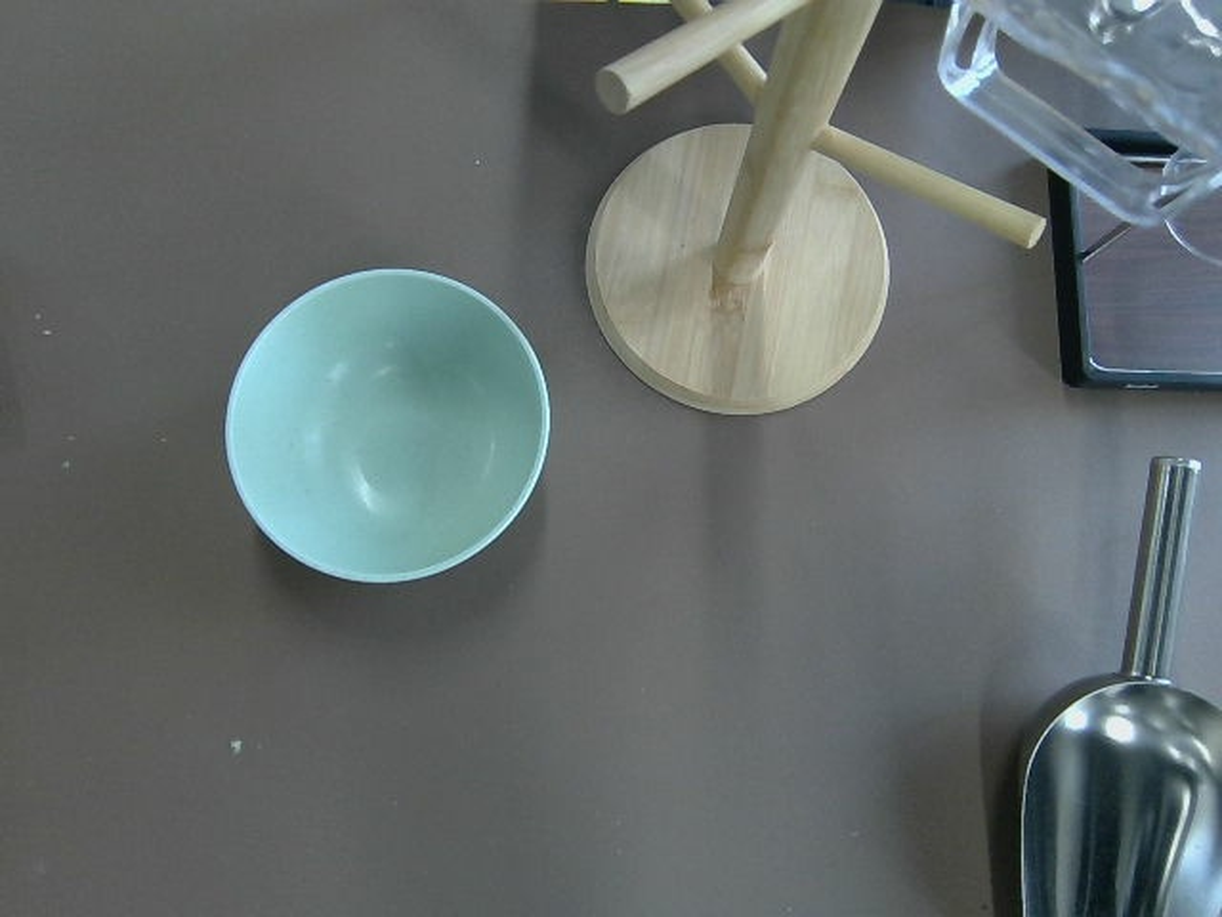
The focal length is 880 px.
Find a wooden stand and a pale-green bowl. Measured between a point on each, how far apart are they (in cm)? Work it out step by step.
Wooden stand: at (737, 268), depth ≈ 41.0 cm
Pale-green bowl: at (390, 425), depth ≈ 41.6 cm
Offset across the image ≈ 17.8 cm
Depth offset = 41.6 - 41.0 = 0.6 cm
Distance = sqrt(offset across the image^2 + depth offset^2) = sqrt(17.8^2 + 0.6^2) = 17.8 cm
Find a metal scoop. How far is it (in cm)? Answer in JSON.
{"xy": [1117, 803], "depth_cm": 37.9}
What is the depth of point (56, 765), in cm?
39.5
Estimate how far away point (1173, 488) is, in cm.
37.1
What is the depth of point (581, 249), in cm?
44.6
